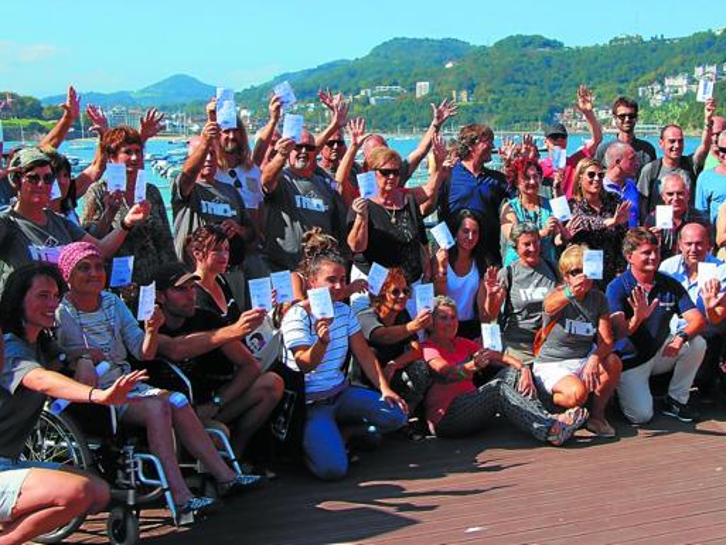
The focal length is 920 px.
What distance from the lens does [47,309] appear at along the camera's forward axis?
401 cm

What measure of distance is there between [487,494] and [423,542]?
2.41 ft

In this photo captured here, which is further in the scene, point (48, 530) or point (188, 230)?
point (188, 230)

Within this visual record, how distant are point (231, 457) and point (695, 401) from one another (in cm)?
360

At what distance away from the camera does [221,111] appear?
6.15 metres

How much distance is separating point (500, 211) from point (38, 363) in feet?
12.7

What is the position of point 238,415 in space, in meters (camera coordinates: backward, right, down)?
(-5.22, -0.71, 0.81)

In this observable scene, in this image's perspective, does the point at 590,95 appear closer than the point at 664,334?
No

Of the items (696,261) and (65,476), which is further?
(696,261)

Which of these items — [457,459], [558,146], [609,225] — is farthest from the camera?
[558,146]

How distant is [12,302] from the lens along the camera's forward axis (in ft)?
13.2

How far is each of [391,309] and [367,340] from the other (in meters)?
0.26

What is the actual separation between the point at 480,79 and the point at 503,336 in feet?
176

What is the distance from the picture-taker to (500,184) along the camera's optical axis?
23.0ft

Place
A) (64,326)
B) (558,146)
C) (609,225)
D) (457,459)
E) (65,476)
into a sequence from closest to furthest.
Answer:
(65,476) < (64,326) < (457,459) < (609,225) < (558,146)

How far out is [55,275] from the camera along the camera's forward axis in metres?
4.07

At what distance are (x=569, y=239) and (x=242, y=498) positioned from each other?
3054 mm

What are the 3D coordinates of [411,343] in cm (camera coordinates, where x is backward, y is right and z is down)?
(-600, 31, 46)

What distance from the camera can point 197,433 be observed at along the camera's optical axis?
4.52 m

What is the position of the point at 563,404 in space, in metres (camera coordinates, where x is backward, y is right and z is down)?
(-5.91, 1.30, 0.85)

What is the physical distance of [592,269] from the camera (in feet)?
18.6

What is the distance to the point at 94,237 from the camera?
5.61m

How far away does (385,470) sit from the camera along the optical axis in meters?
5.42
